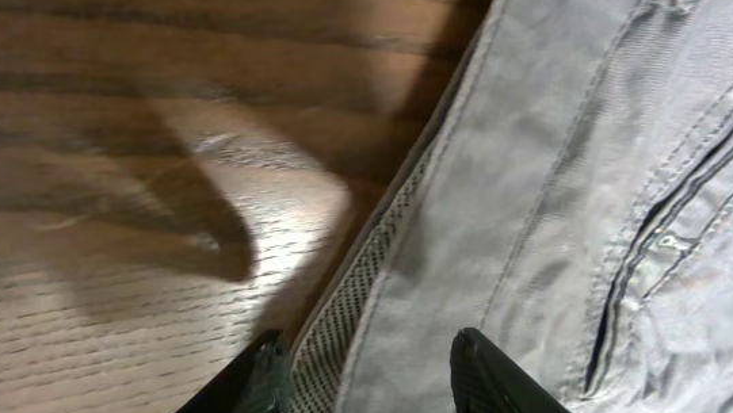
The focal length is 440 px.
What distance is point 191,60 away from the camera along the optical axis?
0.079m

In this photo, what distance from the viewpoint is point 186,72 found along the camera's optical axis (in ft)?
0.263

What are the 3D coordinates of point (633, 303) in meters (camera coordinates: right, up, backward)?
(0.096, -0.035, -0.156)

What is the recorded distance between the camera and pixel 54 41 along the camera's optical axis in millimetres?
71

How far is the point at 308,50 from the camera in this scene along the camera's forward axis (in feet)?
0.283

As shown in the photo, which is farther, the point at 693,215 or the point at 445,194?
the point at 693,215

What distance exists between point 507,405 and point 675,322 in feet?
0.496

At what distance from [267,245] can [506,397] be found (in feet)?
0.199

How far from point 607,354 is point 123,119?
0.166m

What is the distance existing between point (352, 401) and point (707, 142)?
14.0 centimetres

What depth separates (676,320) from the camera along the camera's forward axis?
17.2 centimetres

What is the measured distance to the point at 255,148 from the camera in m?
0.091

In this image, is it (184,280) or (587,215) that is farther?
(587,215)

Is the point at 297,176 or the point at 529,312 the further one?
the point at 529,312

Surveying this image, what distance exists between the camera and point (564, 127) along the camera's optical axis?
115mm

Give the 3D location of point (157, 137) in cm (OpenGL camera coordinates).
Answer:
(-3.9, 1.3, -8.3)

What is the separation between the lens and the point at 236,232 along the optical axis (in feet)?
0.321

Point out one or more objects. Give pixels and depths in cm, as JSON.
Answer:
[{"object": "welt pocket", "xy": [669, 234], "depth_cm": 15.1}]
